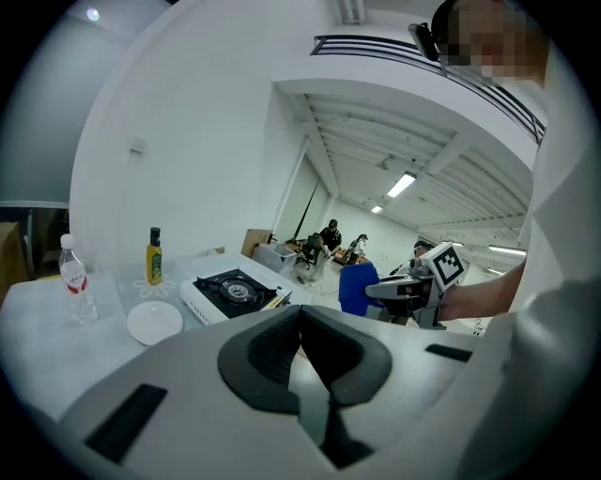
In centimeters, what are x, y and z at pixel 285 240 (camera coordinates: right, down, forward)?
(-33.7, 8.3, 343.7)

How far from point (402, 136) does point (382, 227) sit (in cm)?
386.8

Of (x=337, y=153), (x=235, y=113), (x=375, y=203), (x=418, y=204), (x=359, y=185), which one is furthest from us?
(x=375, y=203)

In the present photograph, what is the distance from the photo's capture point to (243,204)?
1561 mm

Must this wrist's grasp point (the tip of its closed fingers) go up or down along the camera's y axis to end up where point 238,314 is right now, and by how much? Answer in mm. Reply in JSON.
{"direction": "down", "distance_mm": 163}

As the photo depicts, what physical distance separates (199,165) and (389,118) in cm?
209.1

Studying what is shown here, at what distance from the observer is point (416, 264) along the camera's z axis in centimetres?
23.8

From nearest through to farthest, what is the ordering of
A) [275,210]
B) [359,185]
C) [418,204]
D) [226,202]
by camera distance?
1. [226,202]
2. [275,210]
3. [418,204]
4. [359,185]

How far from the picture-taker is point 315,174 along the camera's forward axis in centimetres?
357.0

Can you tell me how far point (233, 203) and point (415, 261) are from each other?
1562 mm

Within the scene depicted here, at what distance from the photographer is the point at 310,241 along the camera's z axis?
3.688 meters

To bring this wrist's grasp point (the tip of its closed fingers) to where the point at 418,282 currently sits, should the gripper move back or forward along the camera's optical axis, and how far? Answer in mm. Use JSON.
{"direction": "forward", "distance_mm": 89}

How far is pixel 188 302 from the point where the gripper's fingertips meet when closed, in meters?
0.434

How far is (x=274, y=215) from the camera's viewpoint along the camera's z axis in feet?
7.470

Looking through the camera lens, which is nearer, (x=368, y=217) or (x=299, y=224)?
(x=299, y=224)

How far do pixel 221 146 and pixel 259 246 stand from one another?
1.368m

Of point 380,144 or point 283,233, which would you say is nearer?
point 380,144

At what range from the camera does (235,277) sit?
0.507 m

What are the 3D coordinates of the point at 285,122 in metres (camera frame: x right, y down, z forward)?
(-0.177, -1.478, 1.523)

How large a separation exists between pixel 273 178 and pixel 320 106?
1.243m

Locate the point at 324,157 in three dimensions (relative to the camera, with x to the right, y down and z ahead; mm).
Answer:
(574, -1779, 2909)

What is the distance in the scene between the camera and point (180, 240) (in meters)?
1.010

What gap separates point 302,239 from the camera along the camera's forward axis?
434.7 cm

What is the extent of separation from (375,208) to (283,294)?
16.181 feet

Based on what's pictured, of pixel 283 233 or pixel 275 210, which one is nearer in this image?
pixel 275 210

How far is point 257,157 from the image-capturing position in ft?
4.720

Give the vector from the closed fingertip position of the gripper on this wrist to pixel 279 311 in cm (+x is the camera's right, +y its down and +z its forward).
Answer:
(-2.2, 0.1, -1.5)
